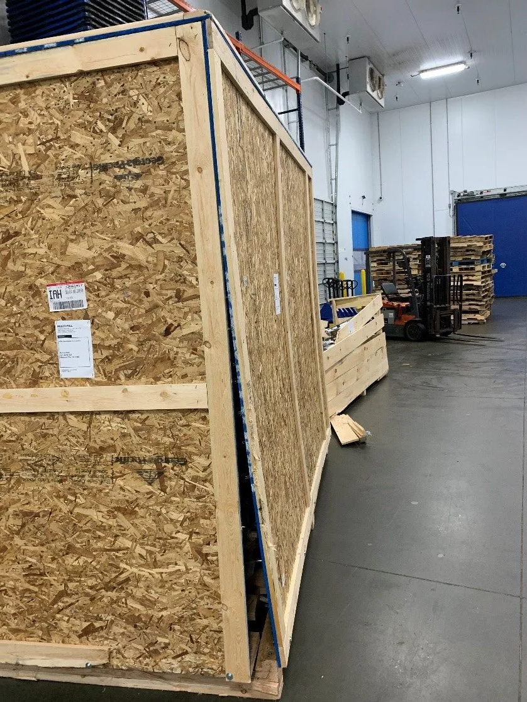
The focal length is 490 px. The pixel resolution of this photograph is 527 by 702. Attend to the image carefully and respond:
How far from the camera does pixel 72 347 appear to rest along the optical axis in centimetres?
203

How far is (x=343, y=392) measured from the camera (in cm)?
584

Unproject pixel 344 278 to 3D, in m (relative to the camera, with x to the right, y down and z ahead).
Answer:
(2.48, -2.22, 14.97)

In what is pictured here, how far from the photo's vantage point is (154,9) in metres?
6.42

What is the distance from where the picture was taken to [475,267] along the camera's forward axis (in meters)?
12.7

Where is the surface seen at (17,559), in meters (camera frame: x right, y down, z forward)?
(-1.12, 0.94, 2.21)

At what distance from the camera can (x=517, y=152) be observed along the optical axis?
16.5 metres

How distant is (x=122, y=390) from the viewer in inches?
78.4

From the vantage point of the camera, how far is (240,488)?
2158 mm

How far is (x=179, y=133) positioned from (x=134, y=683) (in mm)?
2336

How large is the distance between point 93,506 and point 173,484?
0.39 metres

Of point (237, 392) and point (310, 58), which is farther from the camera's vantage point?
point (310, 58)

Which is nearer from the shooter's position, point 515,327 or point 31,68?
point 31,68

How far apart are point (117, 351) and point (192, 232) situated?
582 mm

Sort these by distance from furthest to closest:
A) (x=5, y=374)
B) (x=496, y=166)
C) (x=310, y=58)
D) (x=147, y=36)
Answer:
(x=496, y=166), (x=310, y=58), (x=5, y=374), (x=147, y=36)

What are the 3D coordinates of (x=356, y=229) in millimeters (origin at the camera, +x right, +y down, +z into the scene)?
(3207, -4197, 16844)

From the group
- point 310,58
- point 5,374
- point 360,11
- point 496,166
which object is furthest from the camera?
point 496,166

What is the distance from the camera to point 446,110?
56.5 feet

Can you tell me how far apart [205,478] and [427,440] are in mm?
3544

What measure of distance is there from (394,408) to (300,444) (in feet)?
10.8

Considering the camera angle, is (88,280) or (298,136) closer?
(88,280)

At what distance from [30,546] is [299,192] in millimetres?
3099

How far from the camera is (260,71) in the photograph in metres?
9.25
